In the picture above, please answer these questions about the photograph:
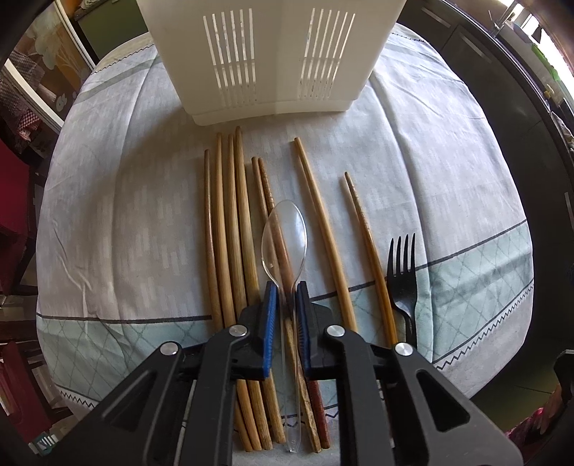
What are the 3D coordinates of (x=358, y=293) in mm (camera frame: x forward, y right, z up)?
(138, 49, -39)

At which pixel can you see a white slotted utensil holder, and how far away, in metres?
[268,61], 0.102 metres

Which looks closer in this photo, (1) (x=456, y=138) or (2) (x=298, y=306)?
(2) (x=298, y=306)

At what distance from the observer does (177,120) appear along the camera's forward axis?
0.156 meters

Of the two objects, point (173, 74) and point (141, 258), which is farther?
point (141, 258)

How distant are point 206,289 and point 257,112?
5.31 inches

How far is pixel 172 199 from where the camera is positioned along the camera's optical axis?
143 mm

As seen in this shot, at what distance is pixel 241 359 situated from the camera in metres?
0.069

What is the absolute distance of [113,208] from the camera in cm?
13.8

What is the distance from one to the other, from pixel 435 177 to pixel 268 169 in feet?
0.480

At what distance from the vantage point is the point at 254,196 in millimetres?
145

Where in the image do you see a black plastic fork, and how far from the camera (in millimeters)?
(404, 272), 141 millimeters

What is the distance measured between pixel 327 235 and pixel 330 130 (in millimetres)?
87

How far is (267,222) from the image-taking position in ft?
0.457

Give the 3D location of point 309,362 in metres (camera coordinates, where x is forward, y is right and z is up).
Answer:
(0.066, 0.008, -0.044)

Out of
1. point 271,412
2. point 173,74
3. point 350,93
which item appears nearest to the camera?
point 173,74

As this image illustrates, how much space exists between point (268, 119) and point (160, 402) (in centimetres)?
18.4

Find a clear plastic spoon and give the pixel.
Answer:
(285, 233)

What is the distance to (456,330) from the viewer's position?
13.4 centimetres

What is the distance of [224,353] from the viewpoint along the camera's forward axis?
0.066 m
